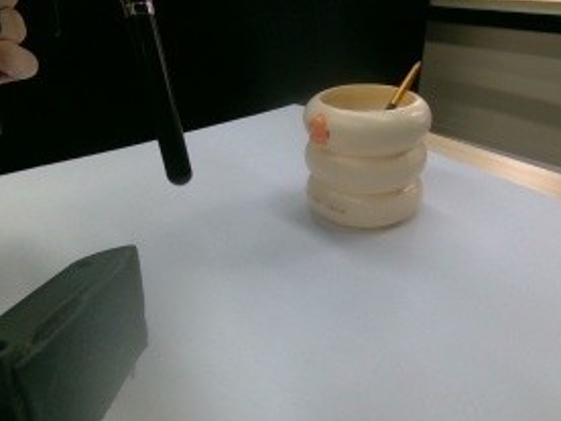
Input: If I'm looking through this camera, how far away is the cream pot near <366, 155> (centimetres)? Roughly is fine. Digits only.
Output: 33
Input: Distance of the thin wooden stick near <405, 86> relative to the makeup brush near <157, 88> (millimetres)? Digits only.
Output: 232
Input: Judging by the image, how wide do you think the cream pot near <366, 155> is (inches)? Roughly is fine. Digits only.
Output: 4
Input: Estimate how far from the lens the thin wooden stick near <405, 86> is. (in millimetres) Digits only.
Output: 361
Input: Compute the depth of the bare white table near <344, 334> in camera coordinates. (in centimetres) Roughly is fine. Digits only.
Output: 27
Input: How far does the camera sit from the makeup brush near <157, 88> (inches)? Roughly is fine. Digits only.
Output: 7
